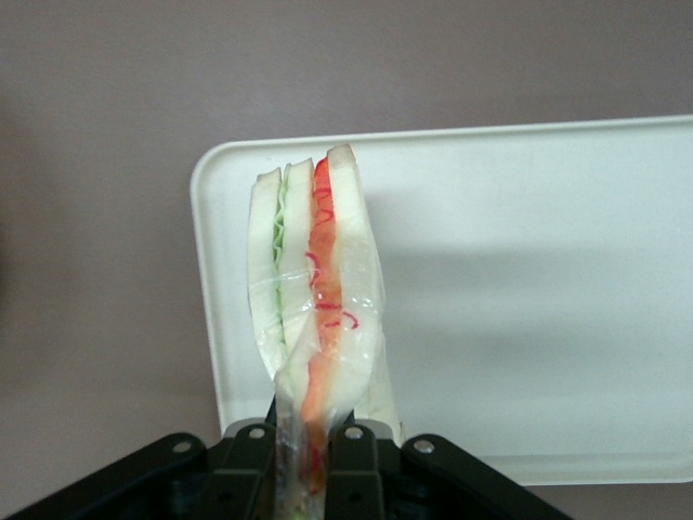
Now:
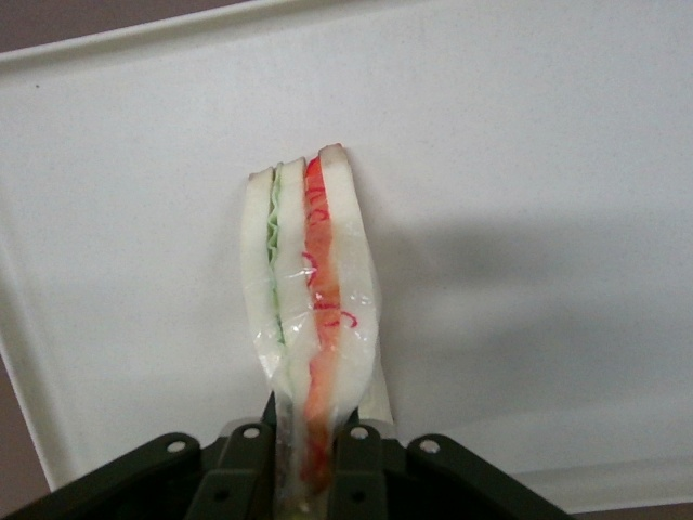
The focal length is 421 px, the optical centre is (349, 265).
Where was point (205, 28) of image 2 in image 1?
[392, 136]
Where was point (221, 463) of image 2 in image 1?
on the gripper
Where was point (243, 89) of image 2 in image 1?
[409, 178]
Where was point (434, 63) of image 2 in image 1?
[537, 177]
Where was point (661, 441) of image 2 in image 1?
[651, 441]
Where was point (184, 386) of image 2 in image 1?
hidden
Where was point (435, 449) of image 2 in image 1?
on the gripper
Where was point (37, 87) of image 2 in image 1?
[271, 159]
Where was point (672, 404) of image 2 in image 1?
[662, 416]
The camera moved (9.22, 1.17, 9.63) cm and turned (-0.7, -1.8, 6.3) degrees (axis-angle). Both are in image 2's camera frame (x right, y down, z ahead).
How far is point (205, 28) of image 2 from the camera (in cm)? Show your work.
In image 1: (392, 136)
Lens distortion: small
With the camera's turn undone = (392, 136) rotated by (0.7, 1.8, -6.3) degrees = (391, 125)
Shift in x = 391 - 205 = 186 px
Pixels from centre = 391 - 349 = 42 px
Depth = (focal length * move right - pixels from centre * move ahead) / shift = (421 * 9.22 - 42 * 9.63) / 186 = (3881.62 - 404.46) / 186 = 3477.16 / 186 = 18.7 cm
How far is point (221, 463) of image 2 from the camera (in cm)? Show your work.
In image 1: it moves with the camera, so can't triangulate
Depth: about 10.4 cm
